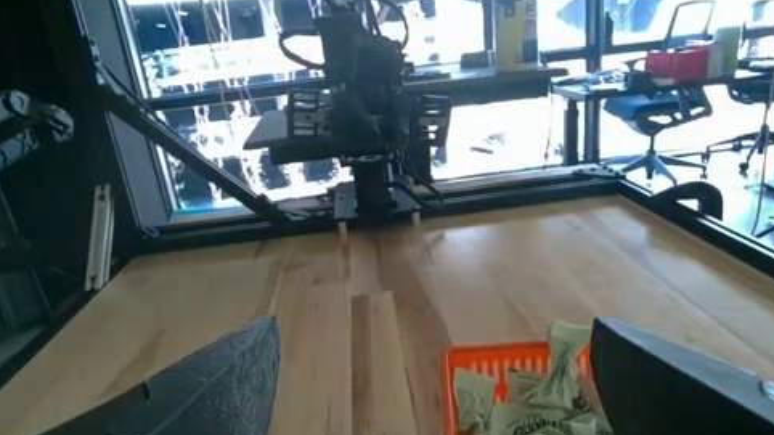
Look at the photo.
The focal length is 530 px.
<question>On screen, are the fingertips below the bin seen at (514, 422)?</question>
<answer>no</answer>
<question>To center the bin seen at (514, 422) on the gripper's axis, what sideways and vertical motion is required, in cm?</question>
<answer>right 5.9 centimeters and down 14.2 centimeters</answer>
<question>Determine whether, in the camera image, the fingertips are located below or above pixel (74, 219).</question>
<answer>below</answer>
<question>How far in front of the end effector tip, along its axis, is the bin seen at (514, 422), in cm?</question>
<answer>about 14.8 centimeters</answer>
